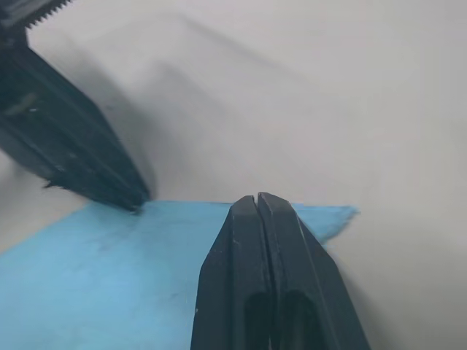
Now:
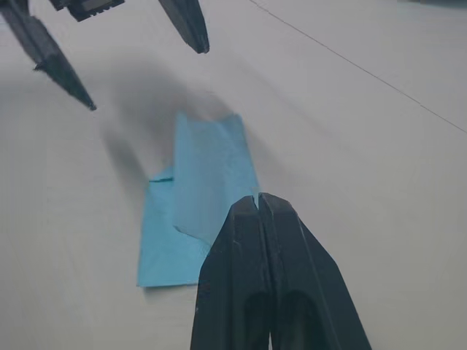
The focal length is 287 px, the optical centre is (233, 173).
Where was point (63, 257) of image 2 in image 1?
out of view
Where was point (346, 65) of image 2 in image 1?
out of view
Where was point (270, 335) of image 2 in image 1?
on the gripper
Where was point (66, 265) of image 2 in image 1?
out of view
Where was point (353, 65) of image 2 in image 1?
out of view
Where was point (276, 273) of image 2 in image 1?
on the gripper
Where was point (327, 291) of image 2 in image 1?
on the gripper
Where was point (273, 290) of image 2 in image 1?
on the gripper
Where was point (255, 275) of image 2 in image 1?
on the gripper
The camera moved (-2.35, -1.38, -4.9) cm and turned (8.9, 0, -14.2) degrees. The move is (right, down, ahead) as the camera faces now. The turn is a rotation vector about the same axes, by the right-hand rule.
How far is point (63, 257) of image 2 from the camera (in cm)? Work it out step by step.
Same point in image 1: out of view, so can't triangulate
Depth by eye ≈ 17.3 cm
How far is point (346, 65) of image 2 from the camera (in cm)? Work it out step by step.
Same point in image 1: out of view, so can't triangulate
Depth by eye ≈ 32.7 cm
